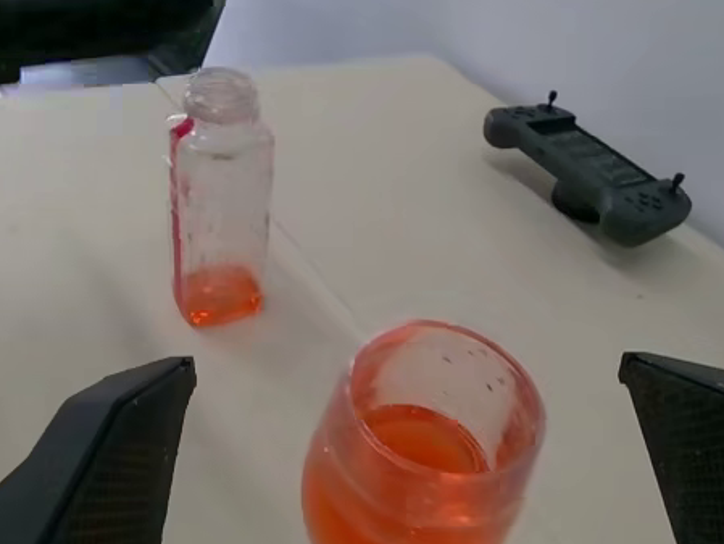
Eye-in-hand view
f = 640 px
The little orange-red drink at pixel column 218, row 296 has a depth from the camera of 40.5 centimeters.
Taking depth into account, the little orange-red drink at pixel column 218, row 296 and the spot at pixel column 174, row 326 are 3.8 centimeters apart.
Measured from the camera, the spot at pixel column 244, row 217 is 36.9 centimeters away.
Out of the spot at pixel column 28, row 39 and the spot at pixel column 250, row 183, closest to the camera is the spot at pixel column 28, row 39.
